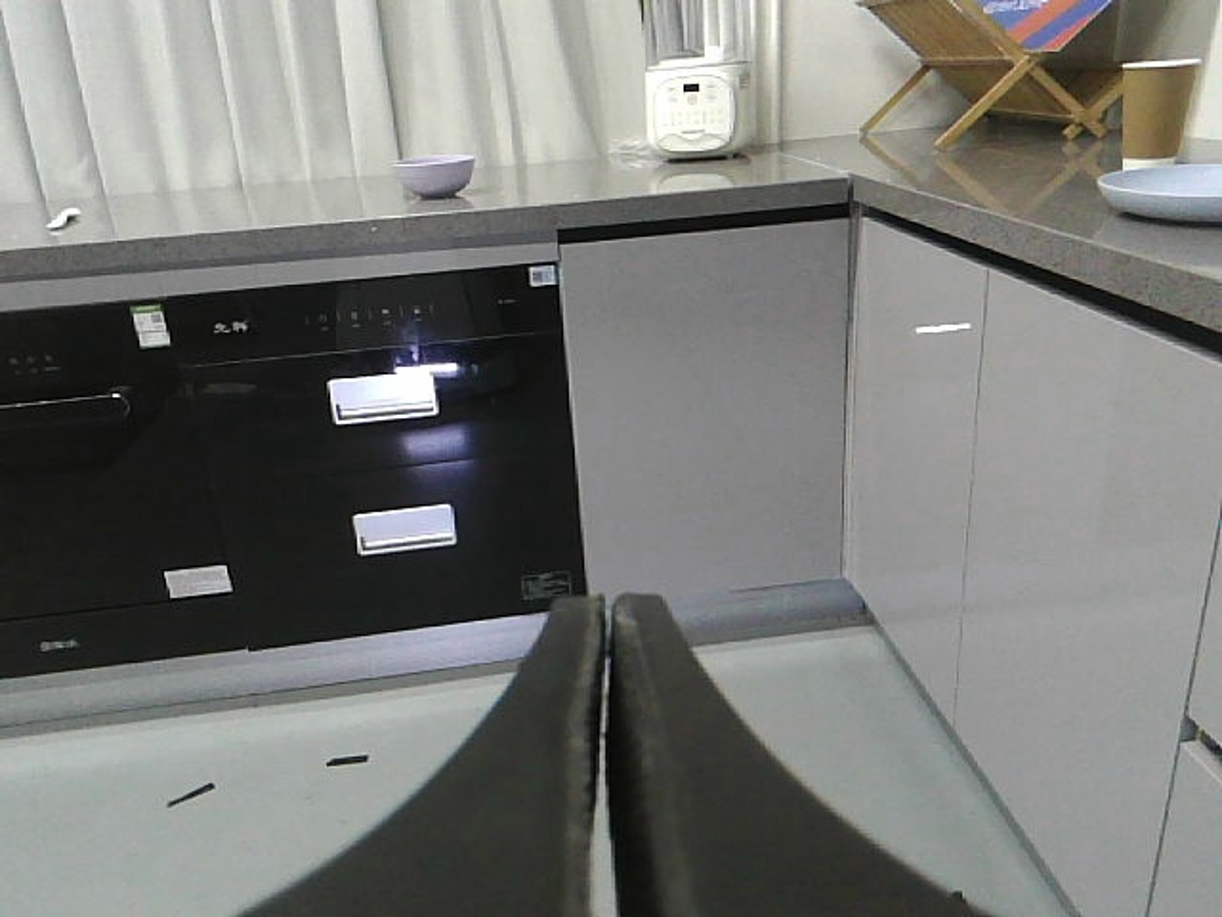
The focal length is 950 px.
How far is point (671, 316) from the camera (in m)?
1.497
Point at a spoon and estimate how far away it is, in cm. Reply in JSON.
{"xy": [63, 218], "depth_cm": 156.1}
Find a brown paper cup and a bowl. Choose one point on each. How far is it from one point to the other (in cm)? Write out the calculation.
Brown paper cup: pixel (1158, 111), depth: about 107.4 cm
Bowl: pixel (438, 174), depth: about 150.0 cm
Gap across the image: about 88.6 cm
Depth gap = 150.0 - 107.4 = 42.6 cm
Straight-line distance = sqrt(gap across the image^2 + depth gap^2) = sqrt(88.6^2 + 42.6^2) = 98.3 cm
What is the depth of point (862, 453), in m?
1.532
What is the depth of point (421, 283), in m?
1.442
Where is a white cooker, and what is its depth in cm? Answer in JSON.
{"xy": [697, 107], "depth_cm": 172.9}
